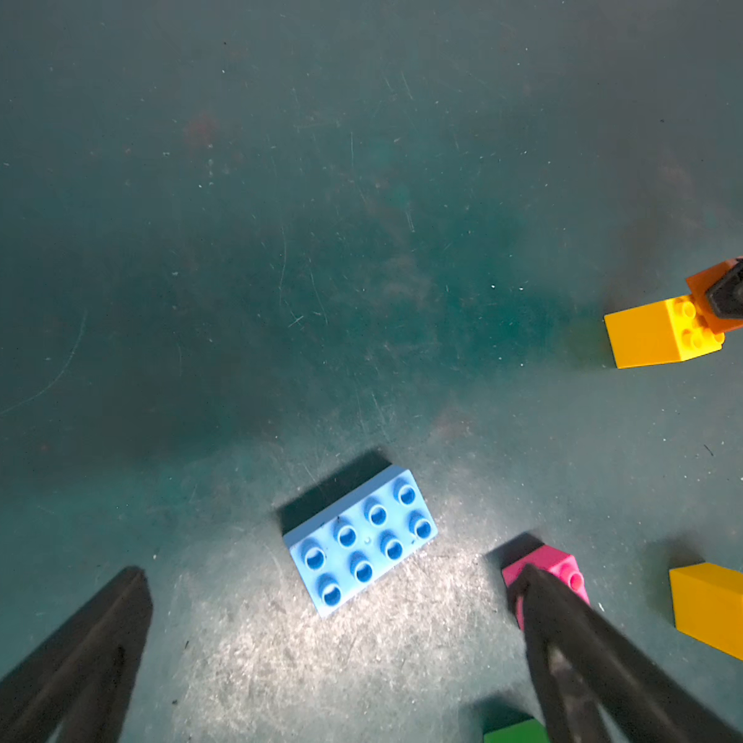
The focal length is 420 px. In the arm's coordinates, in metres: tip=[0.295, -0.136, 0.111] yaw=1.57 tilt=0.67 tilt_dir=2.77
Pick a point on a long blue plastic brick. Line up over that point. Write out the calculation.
Long blue plastic brick: pixel (362, 535)
Spot straight below the gripper: (276, 515)
Error right in the image ~ 0.034 m
Error up in the image ~ -0.006 m
Image right, in the arm's axes = (cos(yaw), sin(yaw)) = (cos(1.57), sin(1.57)) = (0.001, 1.000)
Image up, in the arm's axes = (-sin(yaw), cos(yaw)) = (-1.000, 0.001)
Move = error right * image right + error up * image up = 0.034 * (0.001, 1.000) + (-0.006) * (-1.000, 0.001) = (0.006, 0.034) m
New position = tip + move = (0.295, -0.136) + (0.006, 0.034) = (0.301, -0.102) m
Distance to move = sqrt(0.006**2 + 0.034**2) = 0.035 m
Already lined up (within 0.02 m)? 0.035 >= 0.02, so no
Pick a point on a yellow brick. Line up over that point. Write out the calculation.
Yellow brick: pixel (656, 334)
Spot straight below the gripper: (276, 515)
Error right in the image ~ 0.198 m
Error up in the image ~ 0.083 m
Image right, in the arm's axes = (cos(yaw), sin(yaw)) = (cos(1.57), sin(1.57)) = (0.001, 1.000)
Image up, in the arm's axes = (-sin(yaw), cos(yaw)) = (-1.000, 0.001)
Move = error right * image right + error up * image up = 0.198 * (0.001, 1.000) + 0.083 * (-1.000, 0.001) = (-0.083, 0.198) m
New position = tip + move = (0.295, -0.136) + (-0.083, 0.198) = (0.212, 0.062) m
Distance to move = sqrt((-0.083)**2 + 0.198**2) = 0.215 m
Already lined up (within 0.02 m)? 0.215 >= 0.02, so no
